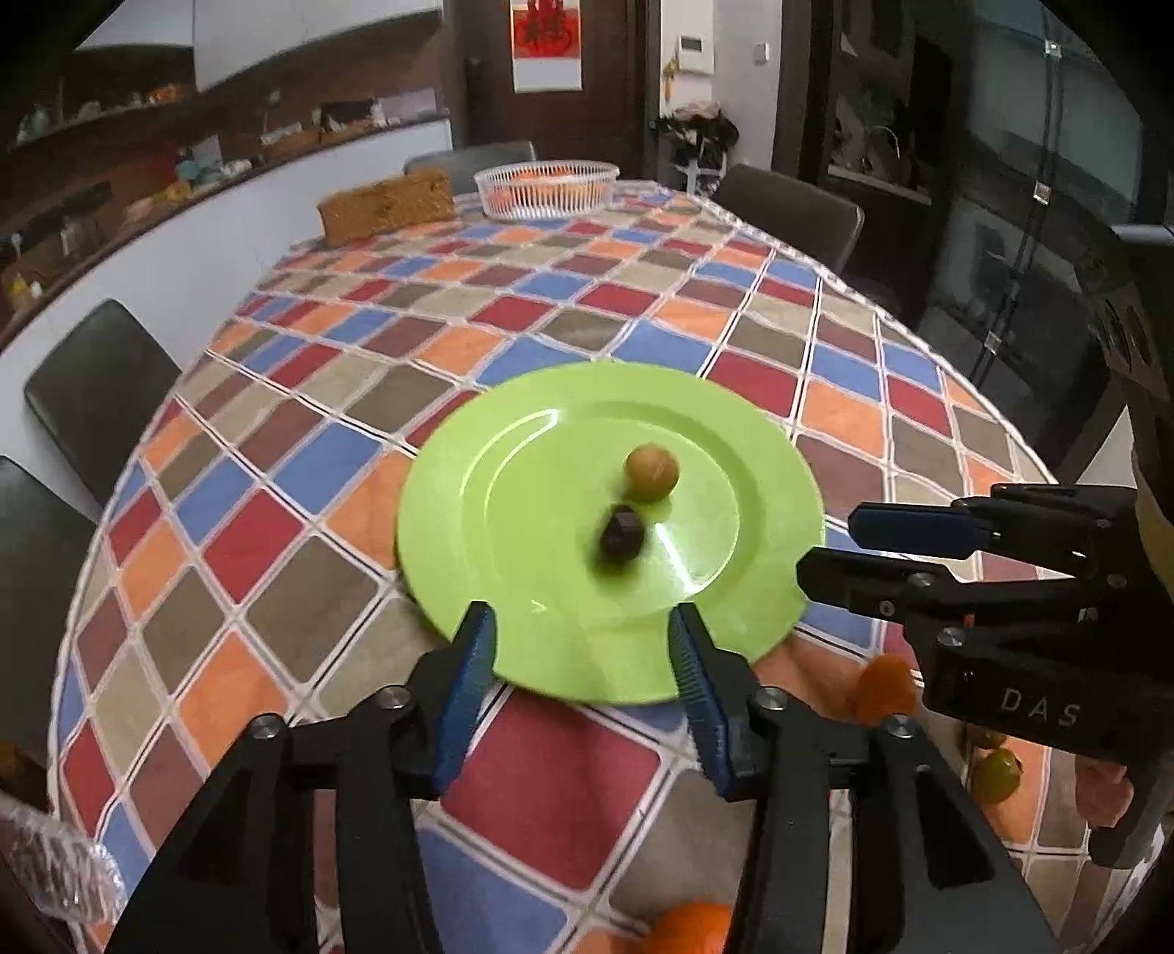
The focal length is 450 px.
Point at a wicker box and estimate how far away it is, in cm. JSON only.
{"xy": [422, 197], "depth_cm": 65.1}
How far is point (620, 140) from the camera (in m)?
1.769
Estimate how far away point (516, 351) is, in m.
0.349
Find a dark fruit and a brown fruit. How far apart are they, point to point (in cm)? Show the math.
Dark fruit: pixel (621, 541), depth ≈ 20.2 cm
Brown fruit: pixel (654, 472), depth ≈ 22.1 cm
Gap in the image plane ≈ 3.7 cm
Depth gap = 22.1 - 20.2 = 1.9 cm
Total distance = √(gap in the image plane² + depth gap²) = √(3.7² + 1.9²) = 4.2 cm
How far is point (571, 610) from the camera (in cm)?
19.5
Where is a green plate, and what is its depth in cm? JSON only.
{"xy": [511, 492], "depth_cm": 24.1}
